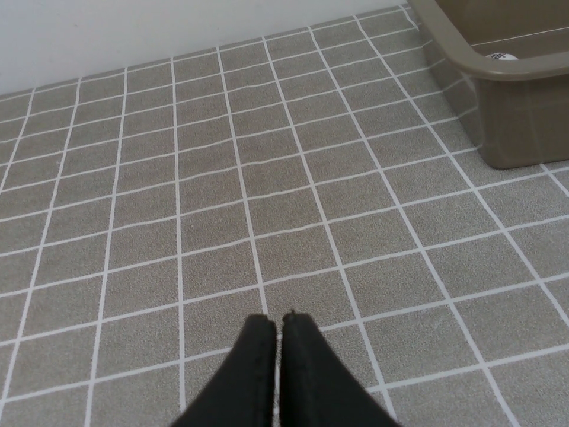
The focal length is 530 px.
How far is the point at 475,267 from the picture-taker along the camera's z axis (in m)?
0.303

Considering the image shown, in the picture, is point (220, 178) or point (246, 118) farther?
point (246, 118)

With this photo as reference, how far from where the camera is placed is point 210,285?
0.318 meters

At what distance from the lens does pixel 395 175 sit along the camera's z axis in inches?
14.61

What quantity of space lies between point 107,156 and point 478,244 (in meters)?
0.292

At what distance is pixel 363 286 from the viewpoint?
0.302 metres

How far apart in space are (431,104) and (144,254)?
250mm

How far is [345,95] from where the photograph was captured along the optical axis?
0.456 metres

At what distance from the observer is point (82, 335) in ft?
0.992

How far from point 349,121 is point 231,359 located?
0.353 meters

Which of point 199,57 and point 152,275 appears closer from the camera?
point 152,275

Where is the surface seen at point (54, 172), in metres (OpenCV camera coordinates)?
(-0.186, -0.033, 0.429)

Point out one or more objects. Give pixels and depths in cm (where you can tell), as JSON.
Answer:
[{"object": "ball", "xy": [501, 56]}, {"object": "box", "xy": [536, 118], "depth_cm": 31.6}]

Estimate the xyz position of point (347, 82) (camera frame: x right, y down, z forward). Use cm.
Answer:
(5.5, -11.4, 47.2)

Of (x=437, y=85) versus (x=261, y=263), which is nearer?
(x=261, y=263)

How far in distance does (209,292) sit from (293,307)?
0.052 meters

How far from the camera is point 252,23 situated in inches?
21.76

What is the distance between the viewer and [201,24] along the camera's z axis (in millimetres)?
544
